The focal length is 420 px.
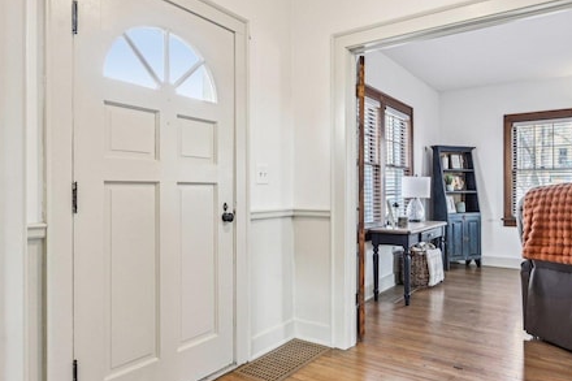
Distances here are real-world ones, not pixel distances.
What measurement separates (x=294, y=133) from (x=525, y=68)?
363 centimetres

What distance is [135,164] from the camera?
80.0 inches

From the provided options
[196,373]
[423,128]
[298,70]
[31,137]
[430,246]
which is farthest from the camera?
[423,128]

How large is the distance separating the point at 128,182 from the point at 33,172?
1.28 feet

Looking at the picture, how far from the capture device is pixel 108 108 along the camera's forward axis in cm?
194

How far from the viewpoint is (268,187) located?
2.83 m

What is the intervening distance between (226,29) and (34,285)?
1.64 metres

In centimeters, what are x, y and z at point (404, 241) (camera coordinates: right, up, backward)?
(108, -46, -377)

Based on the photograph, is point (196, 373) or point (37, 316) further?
point (196, 373)

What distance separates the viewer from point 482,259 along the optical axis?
5782 mm

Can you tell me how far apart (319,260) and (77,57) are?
1832 millimetres

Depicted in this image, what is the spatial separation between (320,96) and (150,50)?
1170 millimetres

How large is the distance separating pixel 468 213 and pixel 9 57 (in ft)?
18.3

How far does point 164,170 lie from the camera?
215cm

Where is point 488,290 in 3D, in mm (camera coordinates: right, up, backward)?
(2131, -1053, -4315)

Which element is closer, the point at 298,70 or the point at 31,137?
the point at 31,137

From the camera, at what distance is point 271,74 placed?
2850 millimetres

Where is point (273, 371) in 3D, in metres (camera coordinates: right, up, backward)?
(-0.07, -1.05, -2.49)

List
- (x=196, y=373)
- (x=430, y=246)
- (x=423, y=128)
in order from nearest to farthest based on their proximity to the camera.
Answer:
1. (x=196, y=373)
2. (x=430, y=246)
3. (x=423, y=128)

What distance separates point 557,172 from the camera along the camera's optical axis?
5.41 meters

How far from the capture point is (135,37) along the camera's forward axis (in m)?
2.05

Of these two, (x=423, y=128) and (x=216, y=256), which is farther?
(x=423, y=128)

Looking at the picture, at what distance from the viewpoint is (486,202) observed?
5.87 metres
